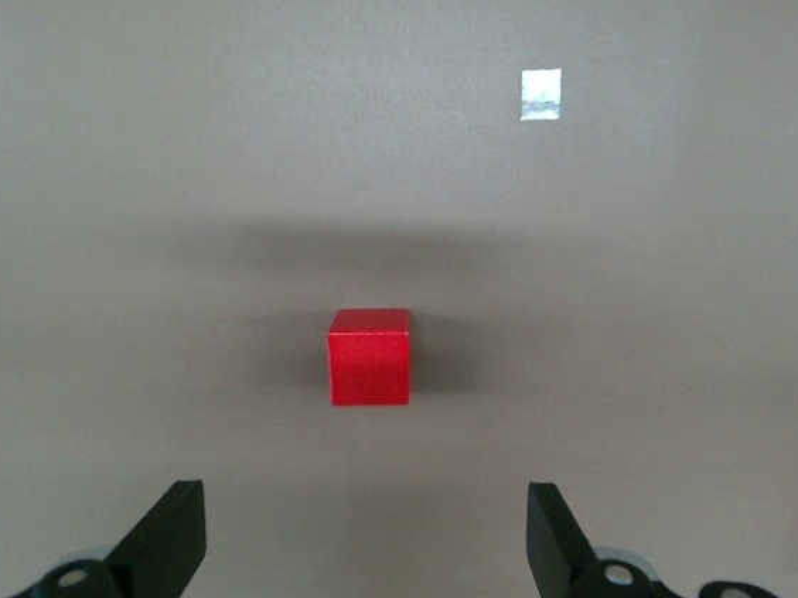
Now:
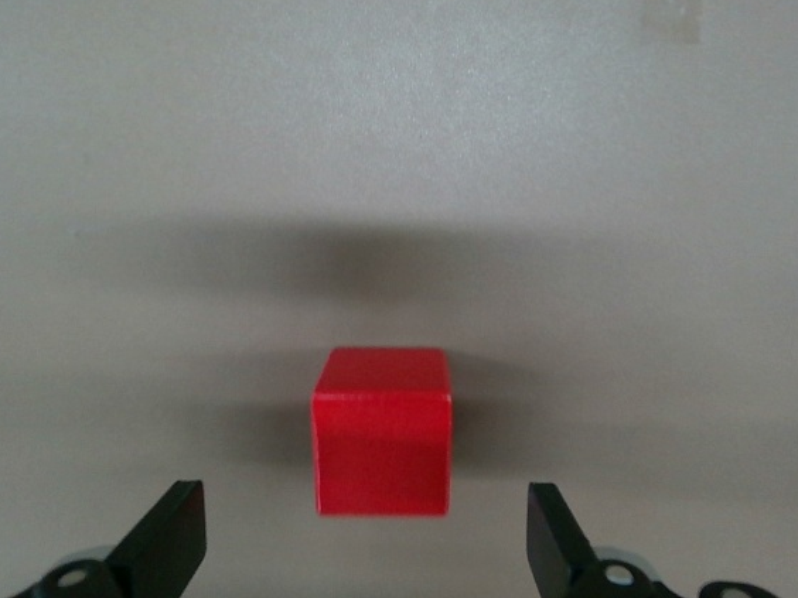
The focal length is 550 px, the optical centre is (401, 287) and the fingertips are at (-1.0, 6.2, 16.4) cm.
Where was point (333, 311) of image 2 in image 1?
[335, 284]
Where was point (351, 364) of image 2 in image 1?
[354, 319]
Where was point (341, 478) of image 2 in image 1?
[346, 382]
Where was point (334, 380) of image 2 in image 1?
[340, 325]
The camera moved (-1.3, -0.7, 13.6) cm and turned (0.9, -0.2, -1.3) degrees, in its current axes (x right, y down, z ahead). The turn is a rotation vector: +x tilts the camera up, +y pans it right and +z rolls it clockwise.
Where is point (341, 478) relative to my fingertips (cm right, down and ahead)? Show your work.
Match in image 1: (346, 382)
Lens distortion: small
Corrected for the turn = (346, 382) rotated by (-0.9, 0.2, 1.3) degrees = (346, 390)
Parallax in y = 390 - 478 = -88 px
Pixels from centre = 390 - 287 = 103 px
Depth = (focal length * move down - pixels from centre * move ahead) / parallax = (550 * (-0.7) - 103 * 13.6) / (-88) = (-385 - 1400.8) / (-88) = -1785.8 / (-88) = 20.3 cm
Right of the camera = (x - centre x) * depth / focal length = (341 - 401) * 20.3 / 550 = -2.2 cm
Down from the camera = (y - centre y) * depth / focal length = (478 - 287) * 20.3 / 550 = 7.0 cm
From the fingertips = (right, down, depth) - fingertips = (-2.2, 7.0, 20.3) - (-1.0, 6.2, 16.4) = (-1.2, 0.8, 3.9) cm
Would the fingertips close on that exact spot? no
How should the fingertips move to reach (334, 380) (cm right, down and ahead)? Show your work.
Match in image 1: (340, 325)
Lens distortion: small
Corrected for the turn = (340, 325) rotated by (-0.9, 0.2, 1.3) degrees = (341, 332)
Parallax in y = 332 - 380 = -48 px
Pixels from centre = 332 - 287 = 45 px
Depth = (focal length * move down - pixels from centre * move ahead) / parallax = (550 * (-0.7) - 45 * 13.6) / (-48) = (-385 - 612) / (-48) = -997 / (-48) = 20.8 cm
Right of the camera = (x - centre x) * depth / focal length = (334 - 401) * 20.8 / 550 = -2.5 cm
Down from the camera = (y - centre y) * depth / focal length = (380 - 287) * 20.8 / 550 = 3.5 cm
From the fingertips = (right, down, depth) - fingertips = (-2.5, 3.5, 20.8) - (-1.0, 6.2, 16.4) = (-1.5, -2.7, 4.4) cm
Would the fingertips close on that exact spot? no
